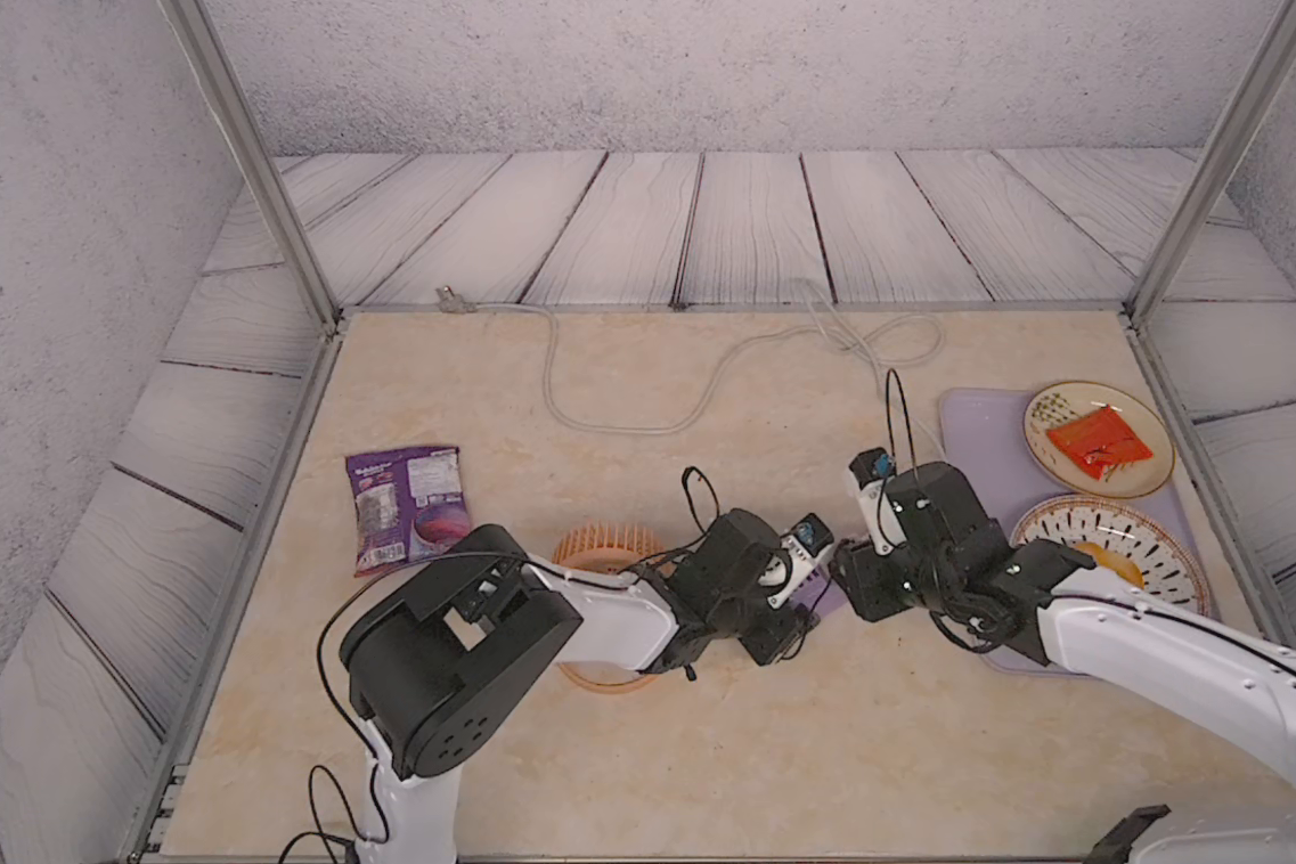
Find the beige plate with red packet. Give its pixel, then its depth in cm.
(1097, 435), 106.4 cm
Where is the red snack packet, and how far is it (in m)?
(1099, 440), 1.052 m
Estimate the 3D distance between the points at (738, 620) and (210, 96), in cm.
81.9
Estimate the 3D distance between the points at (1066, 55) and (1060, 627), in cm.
69.1
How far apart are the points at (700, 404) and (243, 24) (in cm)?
68.3
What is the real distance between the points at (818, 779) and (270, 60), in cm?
97.0
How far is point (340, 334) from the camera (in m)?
1.24
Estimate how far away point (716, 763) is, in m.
0.84
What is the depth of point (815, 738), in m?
0.85
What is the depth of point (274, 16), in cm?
94.3
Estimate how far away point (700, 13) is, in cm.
94.5
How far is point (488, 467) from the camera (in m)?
1.07
